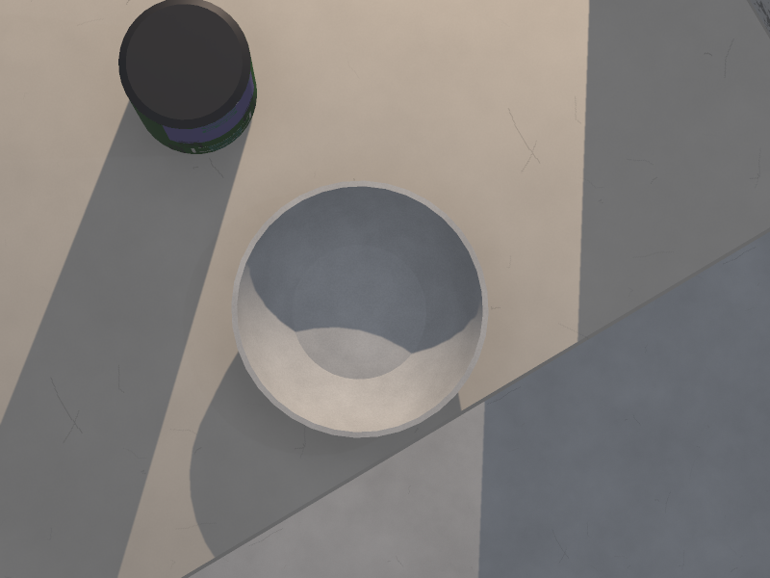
The camera's distance to the point at [769, 347] is greater than its distance to the point at [141, 62] by 92cm.
From the viewpoint of this photo, the can at [189, 75] is 127cm away.
Relative to the camera, the bowl at [359, 309] sits at a depth of 138cm.
Looking at the point at [198, 229] and the point at [729, 329], the one further back is the point at [729, 329].
The camera sees the point at [341, 273] at a depth of 138cm.
